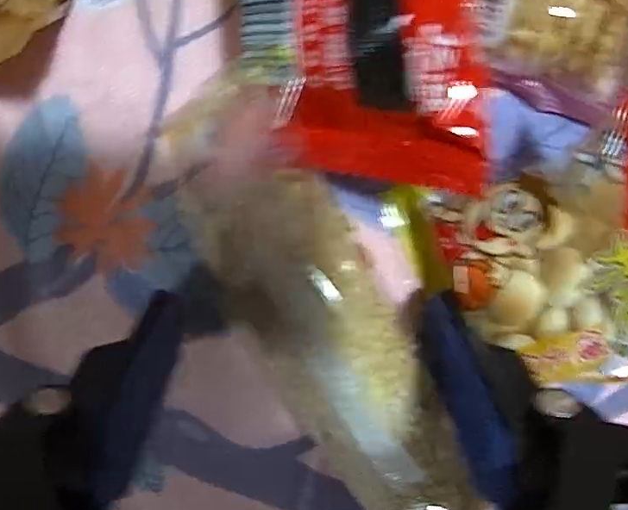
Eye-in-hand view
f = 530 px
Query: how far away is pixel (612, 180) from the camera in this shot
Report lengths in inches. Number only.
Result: 4.7
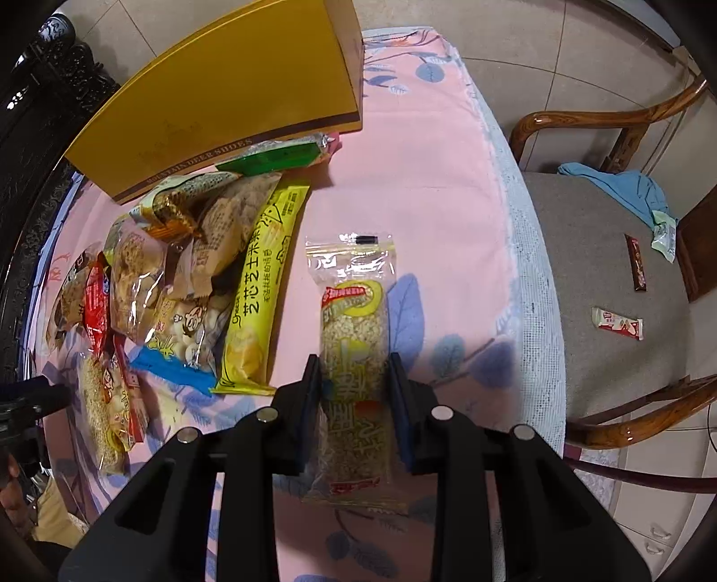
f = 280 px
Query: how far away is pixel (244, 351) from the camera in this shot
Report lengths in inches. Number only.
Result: 4.8
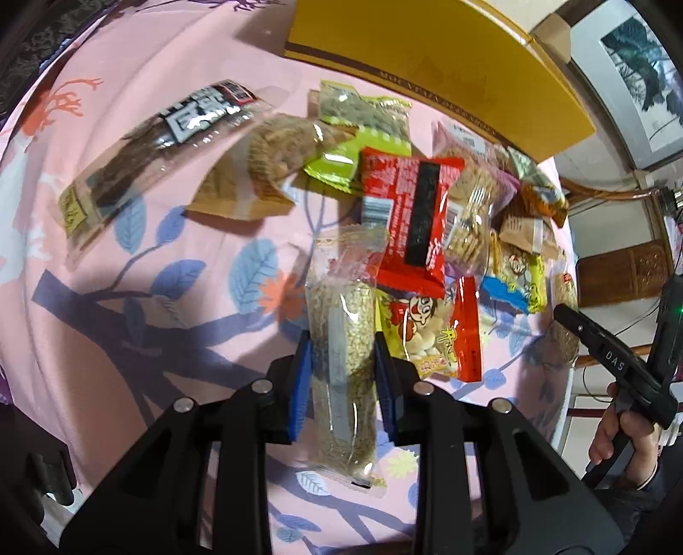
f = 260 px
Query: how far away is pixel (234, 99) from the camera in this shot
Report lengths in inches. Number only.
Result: 5.0
